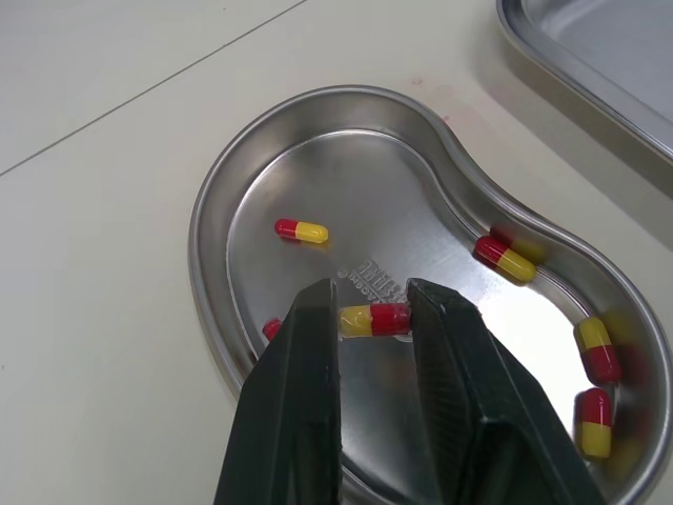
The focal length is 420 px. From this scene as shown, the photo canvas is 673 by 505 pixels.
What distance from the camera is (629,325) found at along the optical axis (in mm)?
121

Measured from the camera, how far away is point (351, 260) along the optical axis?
0.161 metres

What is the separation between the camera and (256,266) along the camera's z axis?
0.166 meters

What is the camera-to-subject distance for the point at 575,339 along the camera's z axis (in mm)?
133

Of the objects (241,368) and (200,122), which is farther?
(200,122)

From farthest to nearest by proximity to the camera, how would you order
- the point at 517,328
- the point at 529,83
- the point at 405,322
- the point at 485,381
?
the point at 529,83 > the point at 517,328 > the point at 405,322 > the point at 485,381

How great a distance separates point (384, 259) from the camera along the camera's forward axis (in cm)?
15.8

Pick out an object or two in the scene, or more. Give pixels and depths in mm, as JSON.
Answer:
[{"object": "kidney dish", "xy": [209, 209], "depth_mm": 170}, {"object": "red-yellow capsule", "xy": [375, 319], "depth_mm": 105}]

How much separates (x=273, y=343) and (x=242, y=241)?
4.13 inches

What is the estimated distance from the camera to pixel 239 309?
0.516 feet

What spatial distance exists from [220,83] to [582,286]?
0.641 feet

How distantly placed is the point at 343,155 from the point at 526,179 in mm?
75

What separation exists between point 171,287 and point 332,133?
9.5 centimetres

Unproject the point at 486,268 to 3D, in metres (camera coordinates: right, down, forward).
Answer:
(0.053, 0.005, 0.148)

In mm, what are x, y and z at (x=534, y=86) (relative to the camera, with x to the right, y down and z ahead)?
(86, -74, 180)

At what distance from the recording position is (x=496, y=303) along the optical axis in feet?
0.468

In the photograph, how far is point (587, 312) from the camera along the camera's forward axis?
13.6 cm
